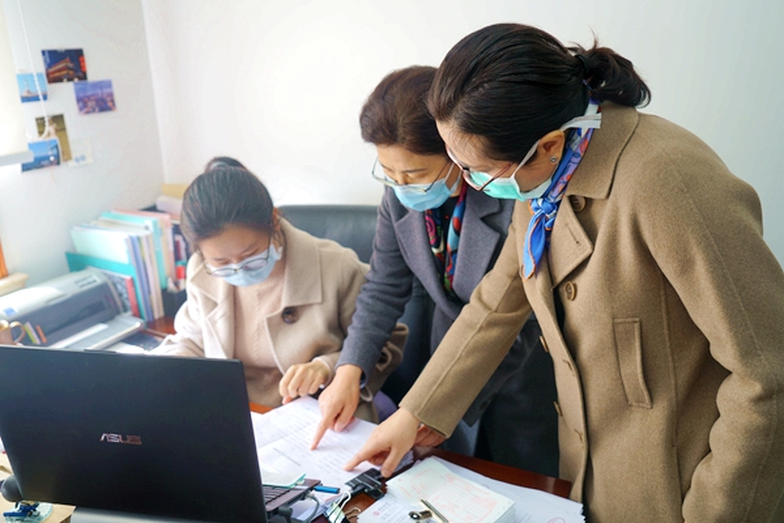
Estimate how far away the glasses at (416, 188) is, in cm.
127.8
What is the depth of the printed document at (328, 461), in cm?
125.5
